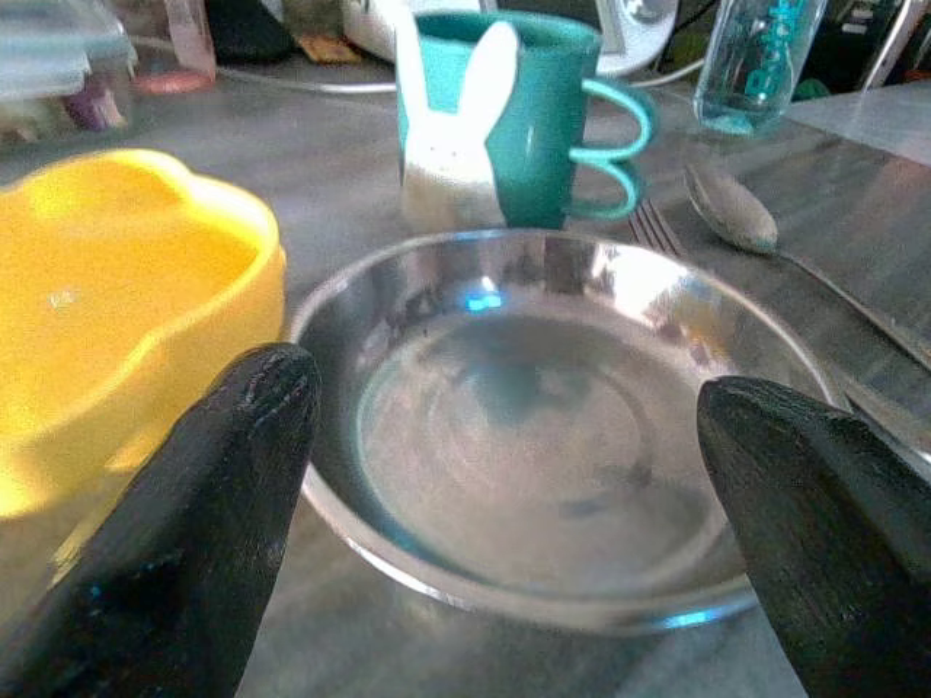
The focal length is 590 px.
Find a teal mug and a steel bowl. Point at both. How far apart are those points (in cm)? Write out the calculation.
Teal mug: at (496, 86), depth ≈ 21.0 cm
Steel bowl: at (505, 458), depth ≈ 18.0 cm
Difference in the image plane ≈ 12.7 cm
Depth difference = 21.0 - 18.0 = 3.0 cm
Distance = √(difference in the image plane² + depth difference²) = √(12.7² + 3.0²) = 13.0 cm
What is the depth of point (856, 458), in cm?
7.0
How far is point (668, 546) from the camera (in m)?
0.159
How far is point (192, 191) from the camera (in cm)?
20.1
